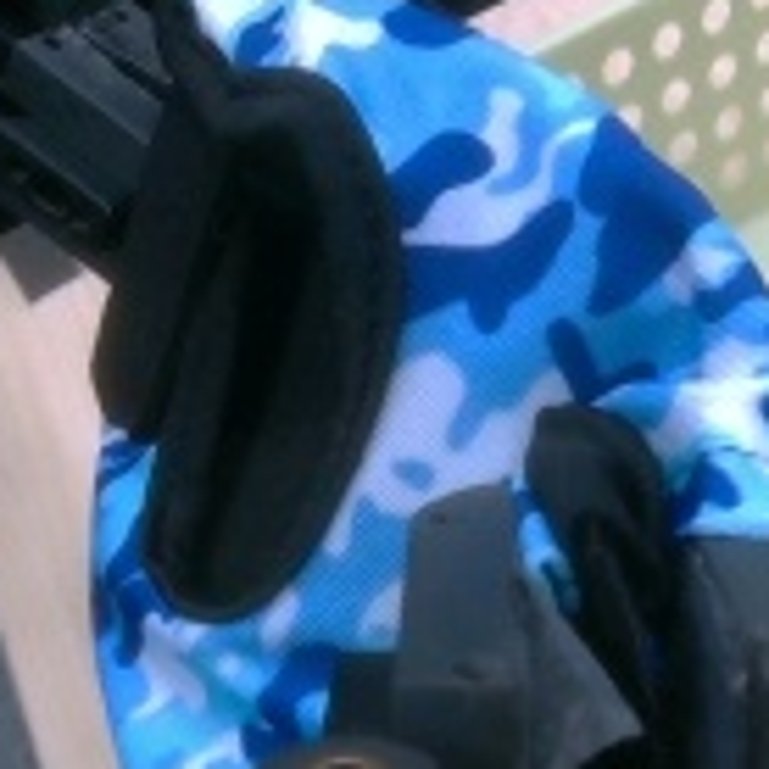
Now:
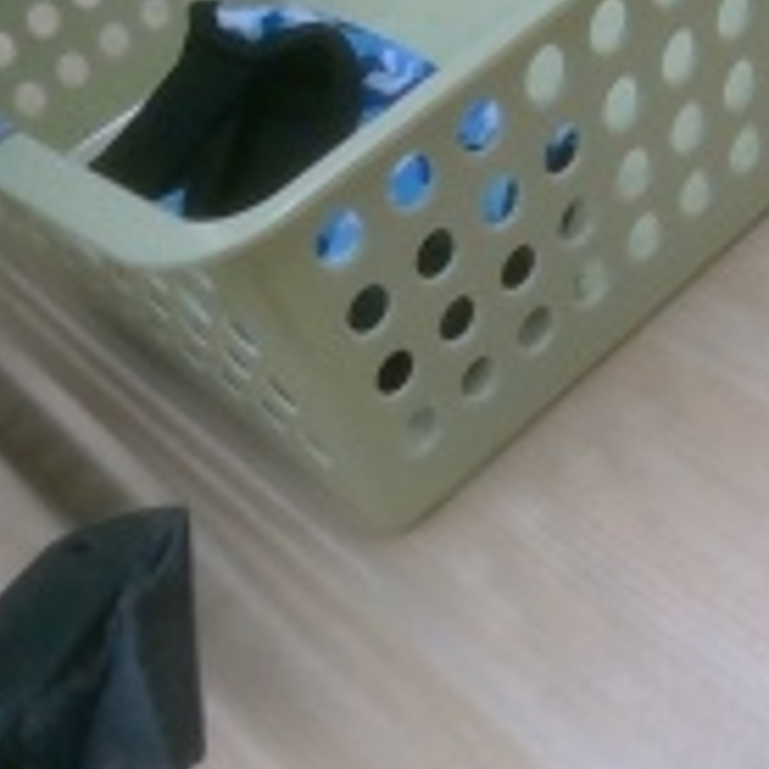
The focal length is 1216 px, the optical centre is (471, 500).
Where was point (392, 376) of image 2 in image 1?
out of view
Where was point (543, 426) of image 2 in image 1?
out of view
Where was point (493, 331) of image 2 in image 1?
out of view
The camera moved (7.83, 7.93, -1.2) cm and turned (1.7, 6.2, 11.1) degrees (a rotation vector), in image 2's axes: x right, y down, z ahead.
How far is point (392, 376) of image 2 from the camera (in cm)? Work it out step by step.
Same point in image 1: out of view, so can't triangulate
Estimated depth ≈ 21.4 cm
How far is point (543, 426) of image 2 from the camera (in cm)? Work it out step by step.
Same point in image 1: out of view, so can't triangulate
Estimated depth ≈ 24.4 cm
